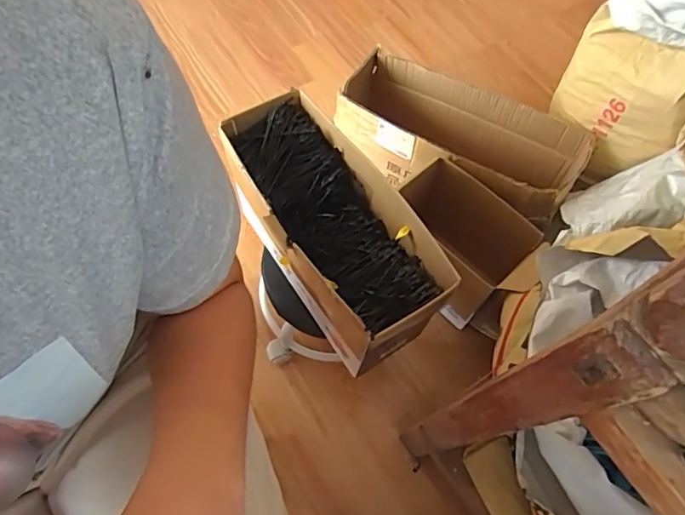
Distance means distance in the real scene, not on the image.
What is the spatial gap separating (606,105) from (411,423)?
689mm

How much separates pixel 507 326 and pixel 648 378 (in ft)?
1.649

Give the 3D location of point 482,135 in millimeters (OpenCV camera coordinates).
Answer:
(312, -272, 1097)

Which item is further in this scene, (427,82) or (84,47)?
(427,82)

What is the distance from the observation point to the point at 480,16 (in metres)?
1.456

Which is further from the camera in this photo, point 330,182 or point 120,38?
point 330,182

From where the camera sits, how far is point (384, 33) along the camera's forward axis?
142.7 centimetres

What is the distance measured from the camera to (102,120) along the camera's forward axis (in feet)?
0.616

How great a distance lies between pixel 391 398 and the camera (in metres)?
0.942

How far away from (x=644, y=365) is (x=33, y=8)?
12.13 inches

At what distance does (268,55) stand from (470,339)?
37.28 inches

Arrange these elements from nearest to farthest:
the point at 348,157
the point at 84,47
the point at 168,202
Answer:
1. the point at 84,47
2. the point at 168,202
3. the point at 348,157

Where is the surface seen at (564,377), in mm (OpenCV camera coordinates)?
(146, 79, 321)

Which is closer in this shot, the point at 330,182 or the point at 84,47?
the point at 84,47

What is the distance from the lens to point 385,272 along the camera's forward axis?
0.659 metres

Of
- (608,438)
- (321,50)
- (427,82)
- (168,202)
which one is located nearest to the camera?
(168,202)

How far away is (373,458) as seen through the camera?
910mm

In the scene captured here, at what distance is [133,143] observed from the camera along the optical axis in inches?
7.86

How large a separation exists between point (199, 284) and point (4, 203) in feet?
0.459

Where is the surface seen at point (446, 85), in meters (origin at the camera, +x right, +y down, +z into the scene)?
(0.216, -0.358, 1.019)

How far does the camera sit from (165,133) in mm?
219

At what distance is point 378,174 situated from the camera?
0.667 meters

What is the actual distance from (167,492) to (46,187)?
13.2 cm
